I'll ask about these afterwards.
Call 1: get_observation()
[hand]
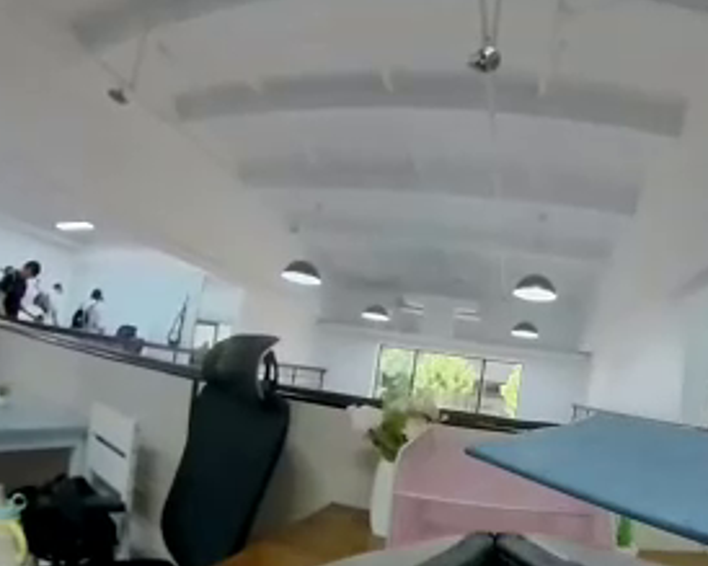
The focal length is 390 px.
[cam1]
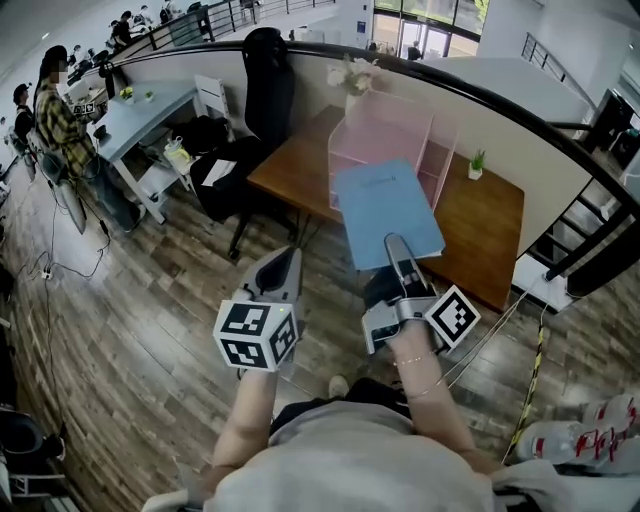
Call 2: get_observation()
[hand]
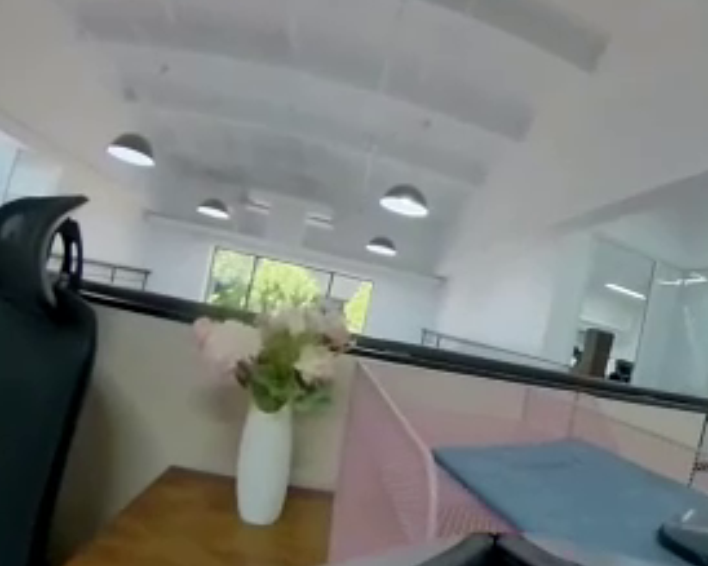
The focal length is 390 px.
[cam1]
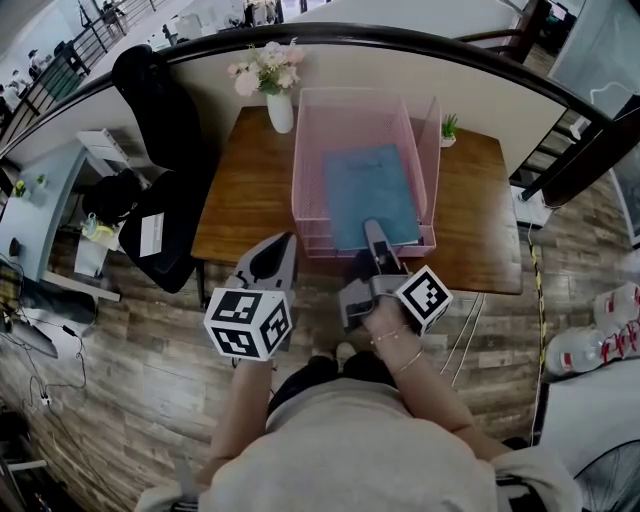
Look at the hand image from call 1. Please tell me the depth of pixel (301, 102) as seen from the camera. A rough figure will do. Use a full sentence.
The camera is separated from pixel (301, 102) by 4.2 m.
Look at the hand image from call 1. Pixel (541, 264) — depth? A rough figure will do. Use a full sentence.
Pixel (541, 264) is at a depth of 5.4 m.
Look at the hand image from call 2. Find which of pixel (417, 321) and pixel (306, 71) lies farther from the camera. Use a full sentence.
Of pixel (417, 321) and pixel (306, 71), the camera is farther from pixel (417, 321).
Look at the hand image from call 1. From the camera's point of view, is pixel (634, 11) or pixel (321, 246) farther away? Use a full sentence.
Checking pixel (321, 246) against pixel (634, 11), the farther from the camera turns out to be pixel (321, 246).
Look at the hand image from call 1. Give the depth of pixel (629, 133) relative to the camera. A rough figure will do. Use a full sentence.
The distance between the lens and pixel (629, 133) is 3.0 m.
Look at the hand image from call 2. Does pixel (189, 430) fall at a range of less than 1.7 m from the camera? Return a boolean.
true
